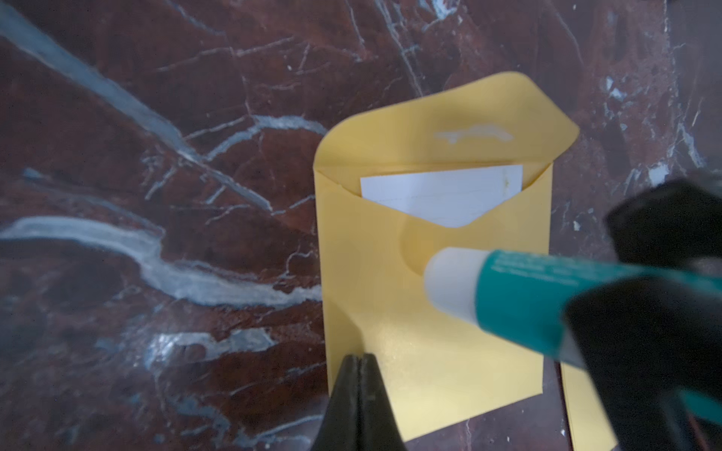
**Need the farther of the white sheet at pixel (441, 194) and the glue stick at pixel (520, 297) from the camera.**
the white sheet

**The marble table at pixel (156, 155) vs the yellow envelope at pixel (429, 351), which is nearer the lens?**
the marble table

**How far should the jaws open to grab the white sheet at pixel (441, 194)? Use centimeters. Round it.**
2 cm

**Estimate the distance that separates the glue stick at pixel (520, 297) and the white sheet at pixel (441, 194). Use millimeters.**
51 mm

